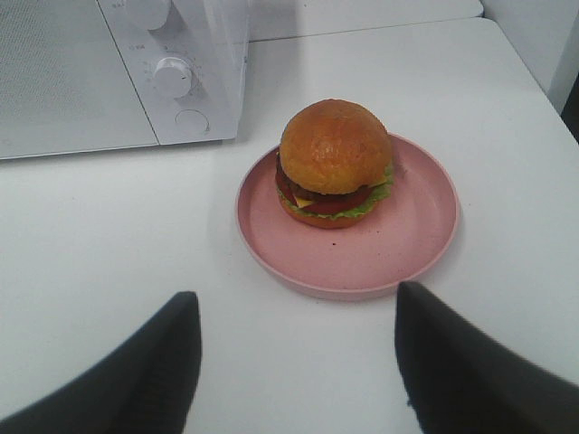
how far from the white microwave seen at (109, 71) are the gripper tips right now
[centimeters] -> 41.9
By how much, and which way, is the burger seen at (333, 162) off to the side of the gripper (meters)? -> right: 0.037
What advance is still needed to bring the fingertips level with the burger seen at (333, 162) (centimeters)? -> 26.7
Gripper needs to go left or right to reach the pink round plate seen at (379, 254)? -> right
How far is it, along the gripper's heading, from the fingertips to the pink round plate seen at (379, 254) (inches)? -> 10.5
